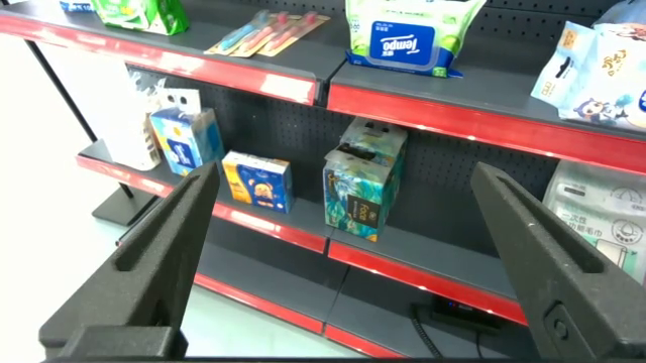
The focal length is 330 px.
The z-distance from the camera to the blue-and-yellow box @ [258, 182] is 75 cm.
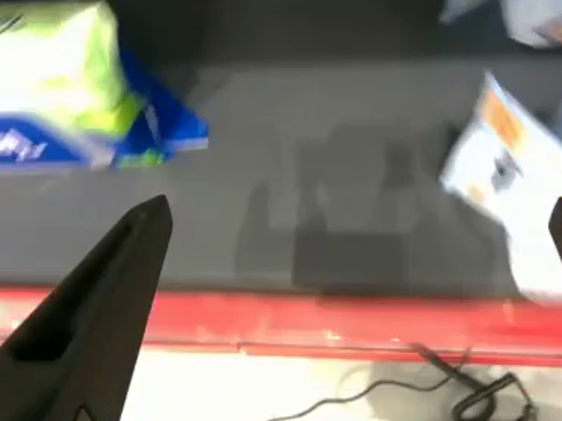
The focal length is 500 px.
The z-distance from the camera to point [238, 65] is 30 cm.
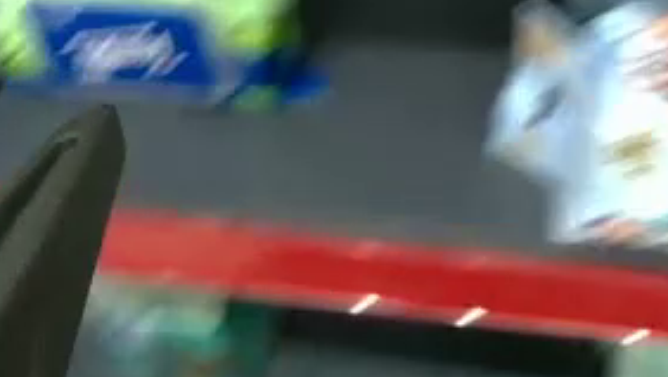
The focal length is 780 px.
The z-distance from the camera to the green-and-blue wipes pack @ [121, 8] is 39 cm.
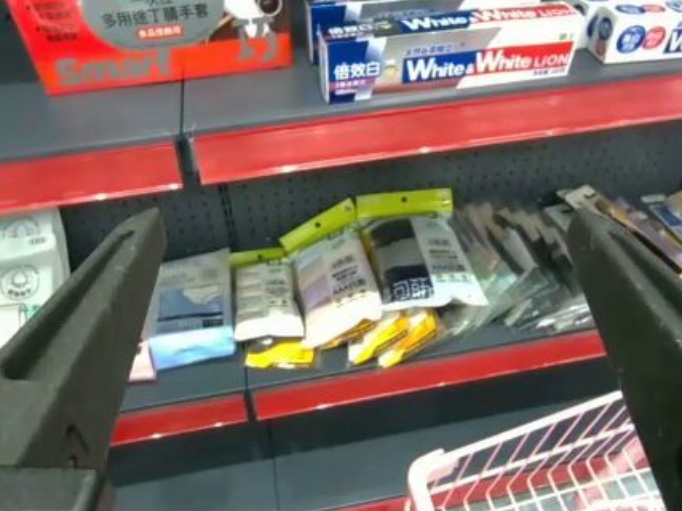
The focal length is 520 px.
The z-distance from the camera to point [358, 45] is 43 cm.
